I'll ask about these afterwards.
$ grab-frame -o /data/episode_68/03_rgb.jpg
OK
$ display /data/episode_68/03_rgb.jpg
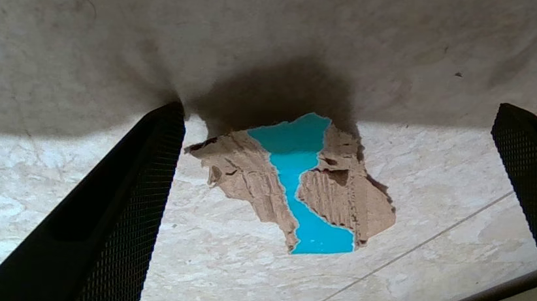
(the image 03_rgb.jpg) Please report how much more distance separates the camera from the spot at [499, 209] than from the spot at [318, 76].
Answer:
8.5 cm
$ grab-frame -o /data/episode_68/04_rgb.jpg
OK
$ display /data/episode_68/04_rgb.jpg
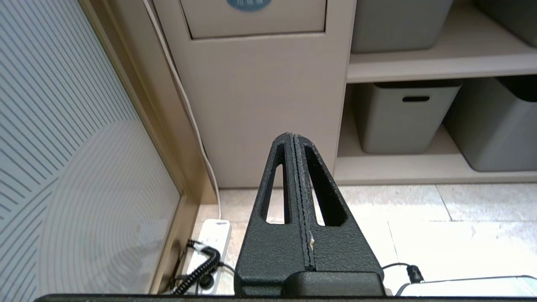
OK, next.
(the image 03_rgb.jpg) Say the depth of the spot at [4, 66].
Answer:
11.6 cm
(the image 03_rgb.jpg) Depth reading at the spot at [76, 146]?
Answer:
14.7 cm
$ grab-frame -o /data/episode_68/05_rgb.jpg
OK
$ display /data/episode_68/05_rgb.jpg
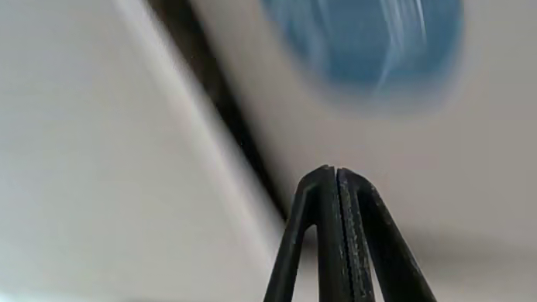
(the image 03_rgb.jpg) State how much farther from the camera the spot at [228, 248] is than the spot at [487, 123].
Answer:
8.9 cm
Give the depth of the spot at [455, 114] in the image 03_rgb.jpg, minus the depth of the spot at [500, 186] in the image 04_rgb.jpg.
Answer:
-78.9 cm
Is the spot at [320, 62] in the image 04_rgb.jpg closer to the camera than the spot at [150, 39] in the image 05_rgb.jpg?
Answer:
no
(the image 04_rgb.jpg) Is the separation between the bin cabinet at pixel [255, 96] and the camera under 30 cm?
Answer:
no
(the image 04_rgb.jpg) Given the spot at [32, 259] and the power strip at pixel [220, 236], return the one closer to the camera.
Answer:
the spot at [32, 259]
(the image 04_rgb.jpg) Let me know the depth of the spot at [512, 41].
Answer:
71.8 cm
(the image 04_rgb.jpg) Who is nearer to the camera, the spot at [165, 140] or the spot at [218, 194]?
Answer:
the spot at [165, 140]
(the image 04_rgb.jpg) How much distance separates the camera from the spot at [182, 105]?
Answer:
68.9 cm
